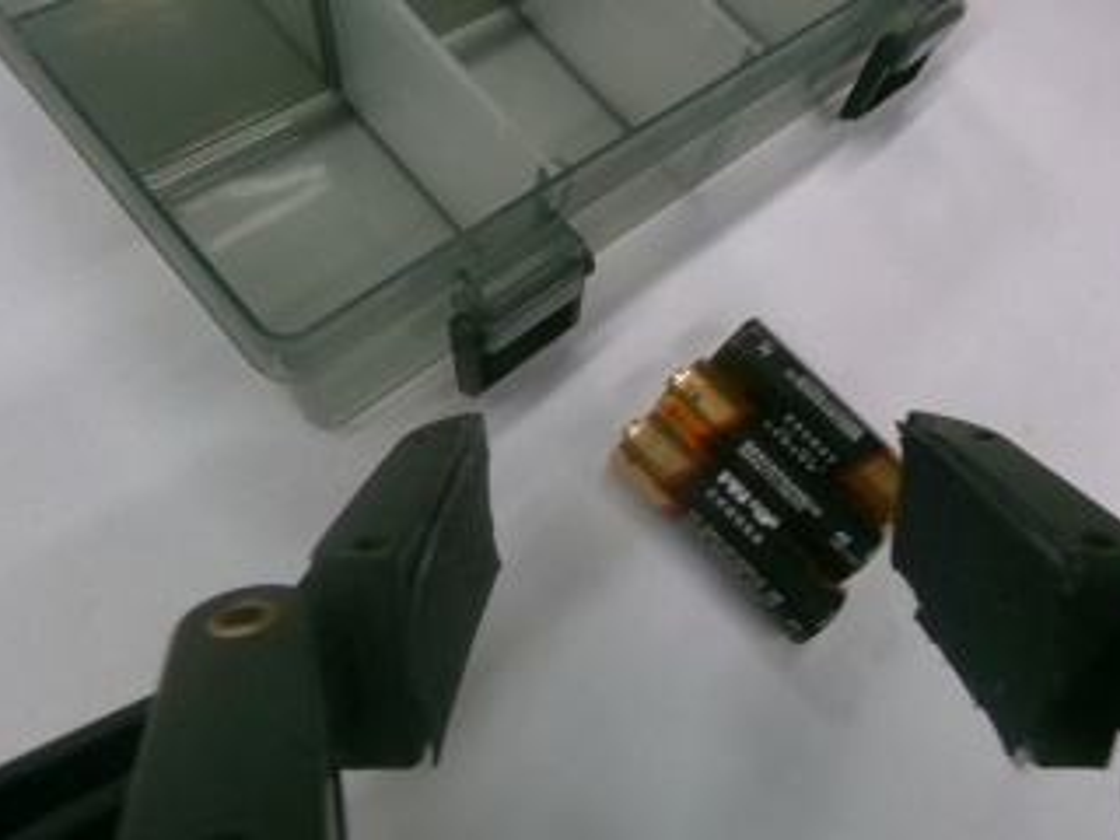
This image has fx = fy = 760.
Input: the black-and-copper cylindrical battery @ (694, 488), width
Reply in plain English.
Output: 1.3 centimeters or so.
Input: Give me a length estimate for the black-and-copper cylindrical battery @ (694, 488). Reply in plain English.
Output: Somewhere around 5.0 centimeters.
